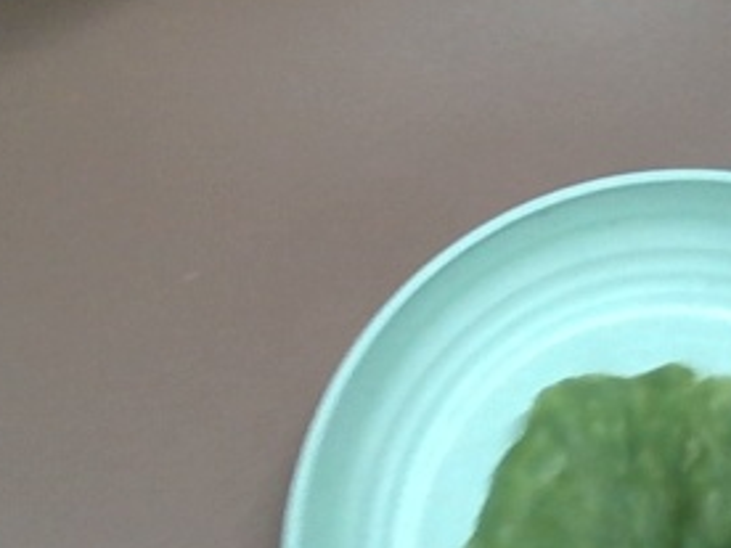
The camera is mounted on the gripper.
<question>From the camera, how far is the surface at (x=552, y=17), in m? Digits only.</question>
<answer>0.317</answer>
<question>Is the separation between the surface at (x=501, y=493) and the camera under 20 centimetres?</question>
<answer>no</answer>
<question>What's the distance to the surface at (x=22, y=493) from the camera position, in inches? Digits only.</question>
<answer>11.1</answer>
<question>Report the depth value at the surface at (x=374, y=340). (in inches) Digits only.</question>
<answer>10.0</answer>
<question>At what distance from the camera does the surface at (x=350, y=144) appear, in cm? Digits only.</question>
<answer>30.9</answer>
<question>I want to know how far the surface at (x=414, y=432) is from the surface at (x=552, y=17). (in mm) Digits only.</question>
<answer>140</answer>
